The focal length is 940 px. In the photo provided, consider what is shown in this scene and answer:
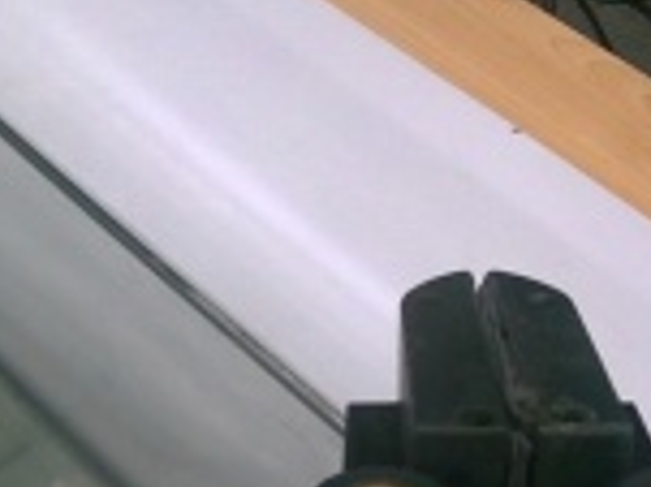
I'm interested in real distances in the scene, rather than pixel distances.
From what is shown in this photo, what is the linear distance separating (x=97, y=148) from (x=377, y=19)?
14.8cm

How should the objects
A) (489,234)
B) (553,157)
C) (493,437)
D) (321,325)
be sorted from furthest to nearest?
(553,157), (489,234), (321,325), (493,437)

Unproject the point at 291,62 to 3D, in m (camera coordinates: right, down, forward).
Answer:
(-0.011, -0.063, 0.335)

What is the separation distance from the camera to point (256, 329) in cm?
25.5

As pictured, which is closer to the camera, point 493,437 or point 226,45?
point 493,437

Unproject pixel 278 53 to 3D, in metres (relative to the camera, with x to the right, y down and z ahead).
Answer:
(-0.016, -0.066, 0.336)

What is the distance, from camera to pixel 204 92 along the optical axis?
318 millimetres

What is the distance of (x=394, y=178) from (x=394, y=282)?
0.140 feet

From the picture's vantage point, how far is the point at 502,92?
1.214 ft

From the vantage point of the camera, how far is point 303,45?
342 mm

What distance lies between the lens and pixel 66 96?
309 millimetres

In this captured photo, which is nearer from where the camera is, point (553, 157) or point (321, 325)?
point (321, 325)

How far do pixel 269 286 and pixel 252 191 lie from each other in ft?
0.123

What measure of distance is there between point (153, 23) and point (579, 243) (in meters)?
0.168

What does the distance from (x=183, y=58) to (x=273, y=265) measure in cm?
9.6

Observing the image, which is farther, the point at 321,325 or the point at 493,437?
the point at 321,325

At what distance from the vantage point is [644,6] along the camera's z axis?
1.640 meters

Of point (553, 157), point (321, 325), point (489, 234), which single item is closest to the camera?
point (321, 325)

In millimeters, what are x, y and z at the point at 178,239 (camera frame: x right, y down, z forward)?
(-42, -1, 275)

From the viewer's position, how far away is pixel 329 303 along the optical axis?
0.264m

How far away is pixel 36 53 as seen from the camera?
32.1 centimetres

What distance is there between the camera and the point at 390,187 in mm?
298

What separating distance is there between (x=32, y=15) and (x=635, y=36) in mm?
1421
